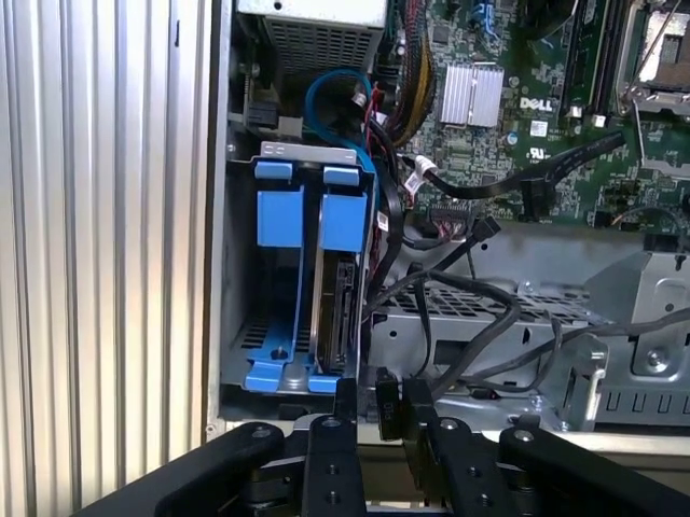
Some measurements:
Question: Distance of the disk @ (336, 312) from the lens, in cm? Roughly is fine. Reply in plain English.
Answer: 21 cm from the camera.

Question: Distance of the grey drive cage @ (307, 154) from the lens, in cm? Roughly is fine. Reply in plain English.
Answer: 20 cm from the camera.

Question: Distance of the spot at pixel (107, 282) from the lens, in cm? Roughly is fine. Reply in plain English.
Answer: 35 cm from the camera.

